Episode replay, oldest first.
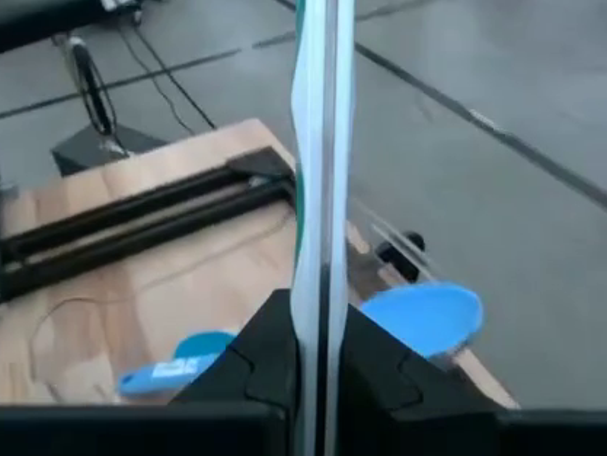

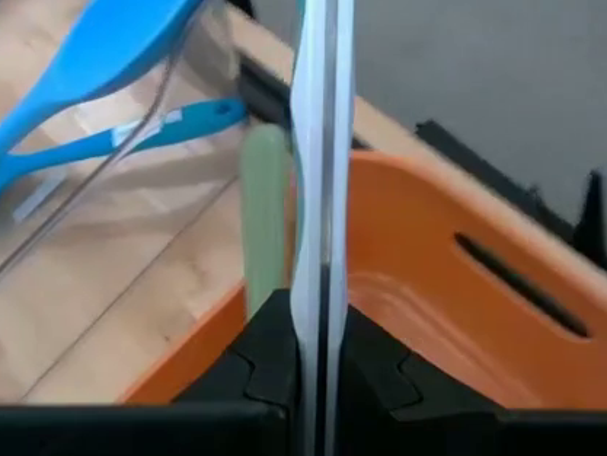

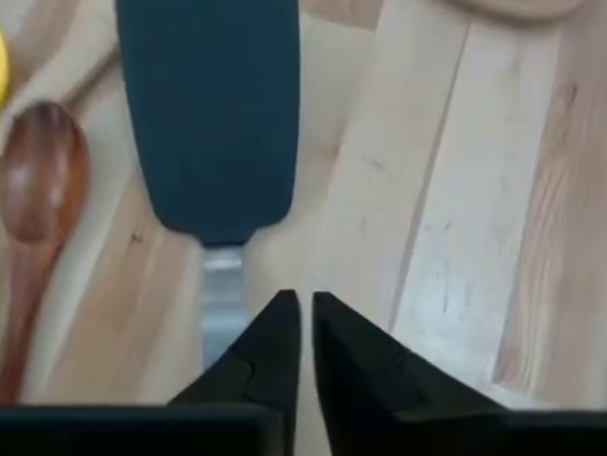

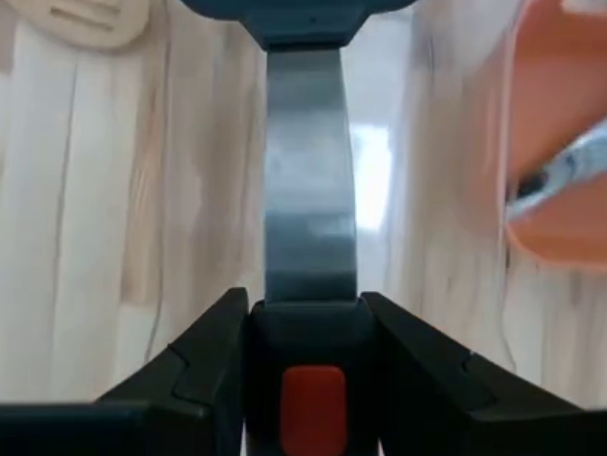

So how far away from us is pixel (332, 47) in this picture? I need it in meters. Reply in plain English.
About 0.11 meters from the camera.
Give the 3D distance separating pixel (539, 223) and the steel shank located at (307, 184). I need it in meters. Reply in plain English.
Best guess: 0.27 meters.
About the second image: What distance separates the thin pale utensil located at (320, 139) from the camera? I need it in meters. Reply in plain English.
It's roughly 0.08 meters from the lens.
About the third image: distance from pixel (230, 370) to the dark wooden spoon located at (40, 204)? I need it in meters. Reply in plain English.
Just about 0.17 meters.
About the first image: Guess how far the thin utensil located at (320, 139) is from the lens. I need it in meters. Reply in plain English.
0.08 meters.
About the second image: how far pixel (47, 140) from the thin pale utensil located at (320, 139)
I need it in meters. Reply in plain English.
They're about 0.26 meters apart.
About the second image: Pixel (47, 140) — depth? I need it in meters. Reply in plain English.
0.28 meters.
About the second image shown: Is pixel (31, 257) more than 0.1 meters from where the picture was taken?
yes
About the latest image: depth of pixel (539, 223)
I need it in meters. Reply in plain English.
Pixel (539, 223) sits about 0.32 meters away.
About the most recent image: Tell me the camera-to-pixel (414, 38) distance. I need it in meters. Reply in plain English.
0.32 meters or so.
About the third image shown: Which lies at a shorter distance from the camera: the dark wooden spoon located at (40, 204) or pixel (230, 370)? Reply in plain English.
Pixel (230, 370) is closer to the camera.
